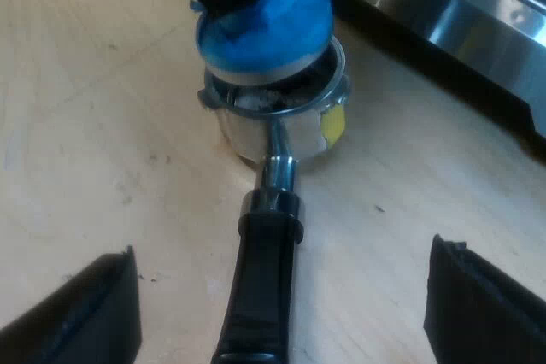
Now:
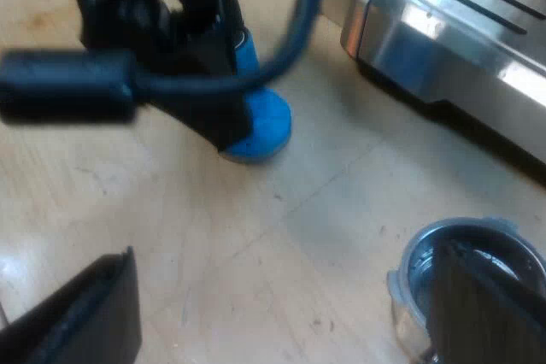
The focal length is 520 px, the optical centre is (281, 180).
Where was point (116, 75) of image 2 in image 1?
moved
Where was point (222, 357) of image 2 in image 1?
[50, 193]
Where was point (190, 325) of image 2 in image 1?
[12, 166]
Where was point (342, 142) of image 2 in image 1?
out of view
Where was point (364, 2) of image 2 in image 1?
out of view
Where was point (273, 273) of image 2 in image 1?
[107, 116]
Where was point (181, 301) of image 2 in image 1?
[2, 144]
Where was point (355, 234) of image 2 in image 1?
[193, 80]
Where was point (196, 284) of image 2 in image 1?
[20, 129]
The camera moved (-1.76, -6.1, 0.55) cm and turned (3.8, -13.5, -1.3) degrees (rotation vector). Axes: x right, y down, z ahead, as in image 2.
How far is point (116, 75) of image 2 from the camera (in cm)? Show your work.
Match in image 1: it moved, so can't triangulate
Depth by eye ≈ 14.7 cm
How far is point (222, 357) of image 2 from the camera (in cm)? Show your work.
Match in image 1: (50, 193)
Lens distortion: small
With the camera's turn undone = (50, 193) rotated by (-3.8, 13.5, 1.3) degrees = (184, 222)
Parallax in y = 222 - 357 = -135 px
Pixels from centre = 222 - 180 = 42 px
Depth = (focal length × move down - pixels from centre × move ahead) / parallax = (520 × (-6.1) - 42 × 0.55) / (-135) = (-3172 - 23.1) / (-135) = -3195.1 / (-135) = 23.7 cm
